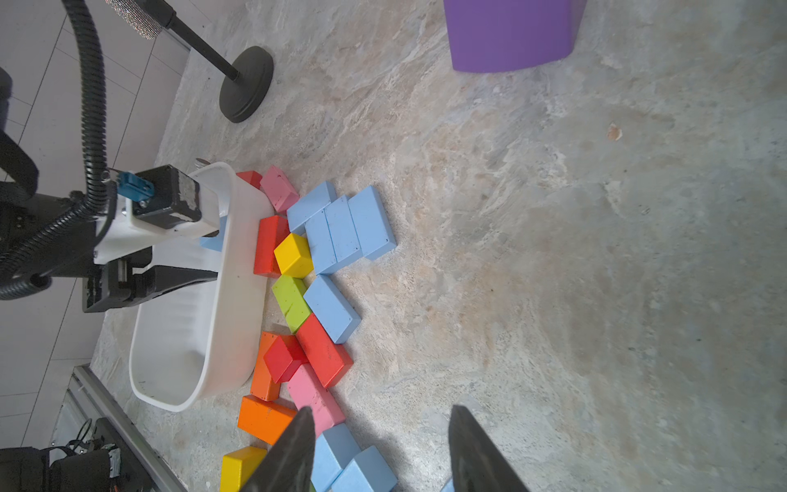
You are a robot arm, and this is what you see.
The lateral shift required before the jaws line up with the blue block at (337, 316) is 4 centimeters to the left.
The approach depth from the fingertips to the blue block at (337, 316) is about 15 centimeters.
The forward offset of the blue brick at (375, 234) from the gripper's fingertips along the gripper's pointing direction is 17 centimeters.
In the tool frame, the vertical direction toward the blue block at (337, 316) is down.
